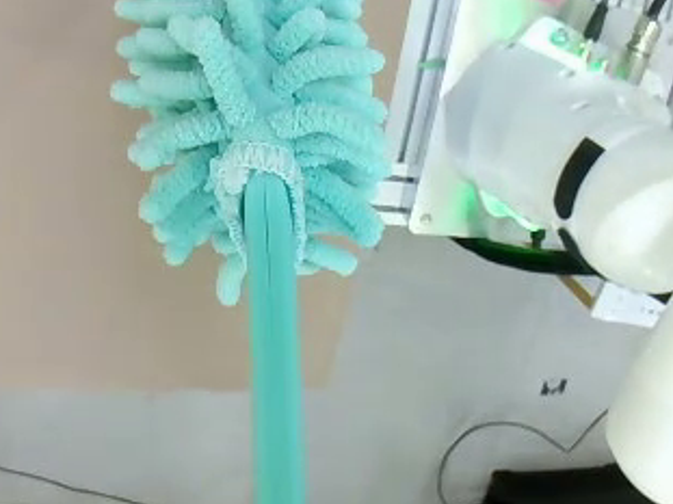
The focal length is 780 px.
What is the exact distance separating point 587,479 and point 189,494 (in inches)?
42.78

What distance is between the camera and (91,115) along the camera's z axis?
1.520 feet

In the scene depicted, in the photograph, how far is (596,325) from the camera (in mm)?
1851

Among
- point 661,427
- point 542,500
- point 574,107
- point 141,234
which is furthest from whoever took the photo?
point 542,500

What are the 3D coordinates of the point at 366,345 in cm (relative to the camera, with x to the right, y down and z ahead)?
(6.7, 19.9, 169.2)

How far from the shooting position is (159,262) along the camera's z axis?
20.49 inches

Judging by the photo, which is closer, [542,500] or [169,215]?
[169,215]

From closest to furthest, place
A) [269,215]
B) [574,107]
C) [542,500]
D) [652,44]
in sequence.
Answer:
[269,215] < [574,107] < [652,44] < [542,500]

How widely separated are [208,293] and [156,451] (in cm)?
124.6

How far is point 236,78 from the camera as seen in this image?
0.547 feet

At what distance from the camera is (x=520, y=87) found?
606 mm

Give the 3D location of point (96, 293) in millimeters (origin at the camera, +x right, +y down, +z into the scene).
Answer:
(-163, 26, 517)

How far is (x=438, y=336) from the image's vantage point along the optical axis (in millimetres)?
1731

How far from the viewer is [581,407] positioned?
77.51 inches

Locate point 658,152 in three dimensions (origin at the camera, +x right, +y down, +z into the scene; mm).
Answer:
(199, -65, 459)

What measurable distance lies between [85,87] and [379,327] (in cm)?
127.4

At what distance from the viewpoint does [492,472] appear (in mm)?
1987

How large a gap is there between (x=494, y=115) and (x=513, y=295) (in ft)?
3.831

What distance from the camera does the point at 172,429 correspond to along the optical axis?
1663 millimetres

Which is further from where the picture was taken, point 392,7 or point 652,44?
point 652,44

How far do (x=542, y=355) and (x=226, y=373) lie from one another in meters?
1.404

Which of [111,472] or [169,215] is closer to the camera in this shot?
[169,215]

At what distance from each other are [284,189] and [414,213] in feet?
1.803
